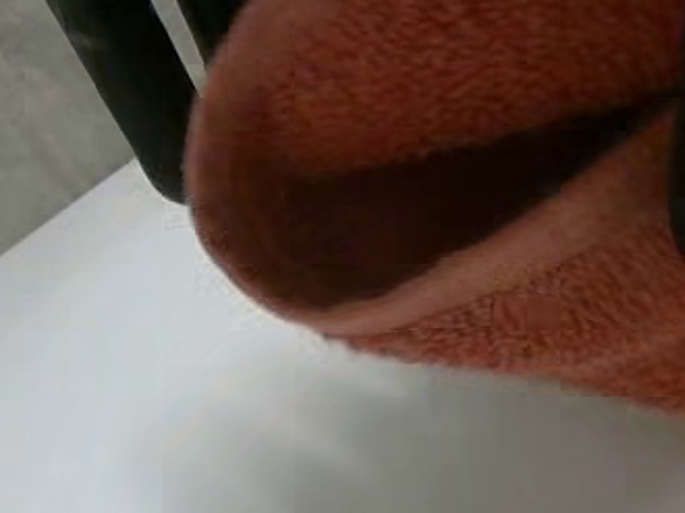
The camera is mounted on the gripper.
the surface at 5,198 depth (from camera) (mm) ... 579
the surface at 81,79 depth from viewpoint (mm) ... 597
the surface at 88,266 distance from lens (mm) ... 434
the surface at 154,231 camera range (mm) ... 425
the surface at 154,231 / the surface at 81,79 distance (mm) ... 224
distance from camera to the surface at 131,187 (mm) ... 536
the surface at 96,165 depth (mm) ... 608
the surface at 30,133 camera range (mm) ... 582
